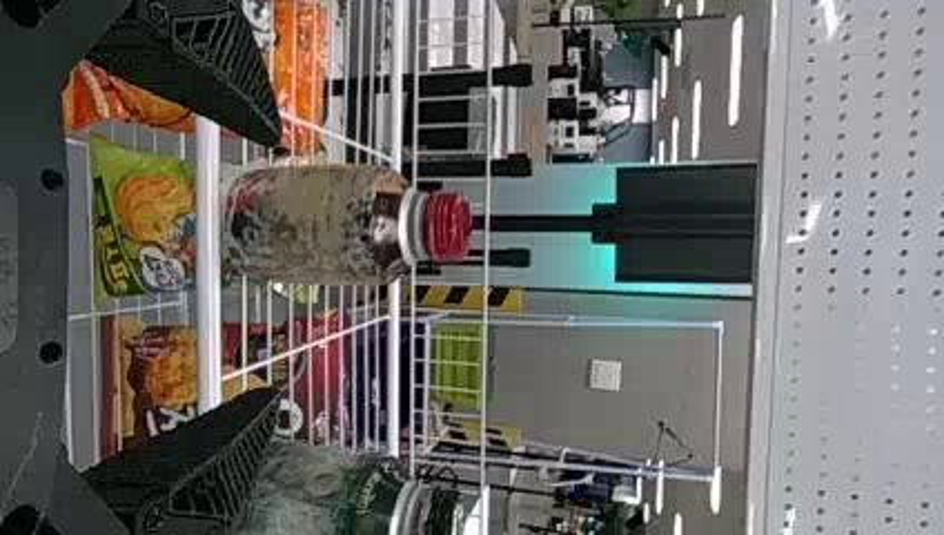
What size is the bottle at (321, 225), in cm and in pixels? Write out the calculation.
Physical size ≈ 13.2 cm
Edges: (223, 225), (470, 225)
Size in the image = 470 − 223 = 247 px
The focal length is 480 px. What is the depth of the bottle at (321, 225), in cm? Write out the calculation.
Depth = focal length × physical size / size in the image = 480 × 13.2 / 247 = 25.7 cm
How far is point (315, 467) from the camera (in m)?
0.267
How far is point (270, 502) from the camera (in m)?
0.254
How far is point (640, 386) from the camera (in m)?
1.995
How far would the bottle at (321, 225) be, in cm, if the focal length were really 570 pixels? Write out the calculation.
Depth = focal length × physical size / size in the image = 570 × 13.2 / 247 = 30.5 cm
